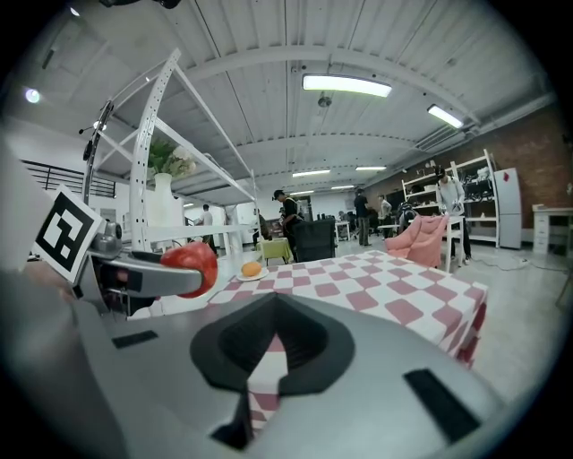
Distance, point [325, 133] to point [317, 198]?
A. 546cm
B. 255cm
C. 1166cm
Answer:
B.
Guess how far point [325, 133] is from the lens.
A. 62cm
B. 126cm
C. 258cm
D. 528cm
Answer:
C.
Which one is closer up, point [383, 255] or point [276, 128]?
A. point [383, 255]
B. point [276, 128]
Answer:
A.
